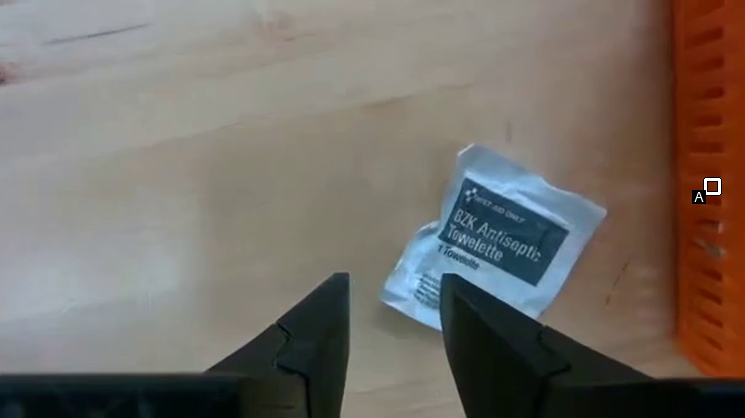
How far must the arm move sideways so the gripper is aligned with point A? 8.7 centimeters right.
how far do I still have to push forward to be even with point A 1.0 centimeters.
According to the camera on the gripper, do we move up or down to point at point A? Up.
